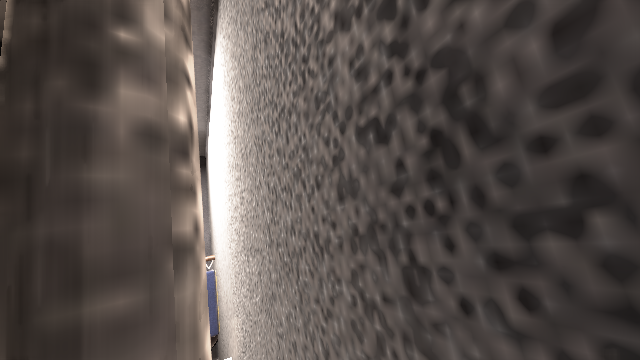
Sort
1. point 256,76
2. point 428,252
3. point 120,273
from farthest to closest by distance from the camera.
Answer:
point 256,76, point 428,252, point 120,273

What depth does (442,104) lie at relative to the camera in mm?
171

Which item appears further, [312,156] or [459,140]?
[312,156]

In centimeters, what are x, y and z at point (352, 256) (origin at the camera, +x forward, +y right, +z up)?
(28.2, 3.6, -8.4)

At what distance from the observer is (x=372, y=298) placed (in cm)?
25.2

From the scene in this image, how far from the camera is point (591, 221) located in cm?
10.9

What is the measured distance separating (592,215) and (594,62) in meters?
0.064

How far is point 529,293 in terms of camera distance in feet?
0.430

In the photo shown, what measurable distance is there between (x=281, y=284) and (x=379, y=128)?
16.92 inches

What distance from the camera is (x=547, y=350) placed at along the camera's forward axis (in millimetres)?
125

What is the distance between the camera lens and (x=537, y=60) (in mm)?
123

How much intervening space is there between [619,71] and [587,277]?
85mm

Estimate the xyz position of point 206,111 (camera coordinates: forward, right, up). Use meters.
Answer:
(2.639, -1.172, 0.707)

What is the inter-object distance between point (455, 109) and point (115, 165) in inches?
7.01

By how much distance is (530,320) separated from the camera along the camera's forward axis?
13.1 centimetres

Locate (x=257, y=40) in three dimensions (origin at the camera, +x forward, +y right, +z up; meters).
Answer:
(0.619, -0.151, 0.338)

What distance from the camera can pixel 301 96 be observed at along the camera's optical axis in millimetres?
389

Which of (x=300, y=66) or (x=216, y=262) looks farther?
(x=216, y=262)

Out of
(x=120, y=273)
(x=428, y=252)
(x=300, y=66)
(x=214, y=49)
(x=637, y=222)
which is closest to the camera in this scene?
(x=120, y=273)

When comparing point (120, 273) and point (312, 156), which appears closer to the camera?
point (120, 273)

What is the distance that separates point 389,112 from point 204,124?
3.083 meters

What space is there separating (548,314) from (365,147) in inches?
6.79

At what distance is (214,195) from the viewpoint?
2.440 metres
